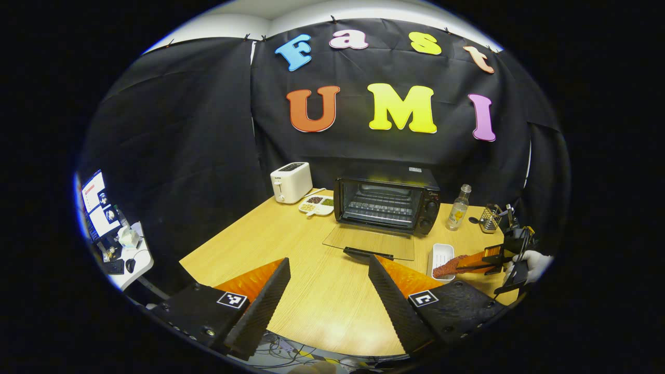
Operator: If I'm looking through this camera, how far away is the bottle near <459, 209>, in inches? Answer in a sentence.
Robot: The z-distance from the camera to the bottle near <459, 209> is 16.6 in.
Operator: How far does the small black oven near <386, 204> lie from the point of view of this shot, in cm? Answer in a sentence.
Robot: In camera coordinates, the small black oven near <386, 204> has a depth of 59.2 cm.
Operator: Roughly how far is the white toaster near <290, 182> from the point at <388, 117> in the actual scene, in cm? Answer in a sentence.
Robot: In the real scene, the white toaster near <290, 182> and the point at <388, 117> are separated by 55.5 cm, point to point.
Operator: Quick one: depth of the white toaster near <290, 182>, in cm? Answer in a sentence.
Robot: The white toaster near <290, 182> appears at a camera distance of 68.4 cm.
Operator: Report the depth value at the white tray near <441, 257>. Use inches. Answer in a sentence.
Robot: The white tray near <441, 257> lies at roughly 13.9 in from the camera.
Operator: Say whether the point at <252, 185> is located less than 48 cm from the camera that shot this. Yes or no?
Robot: No.
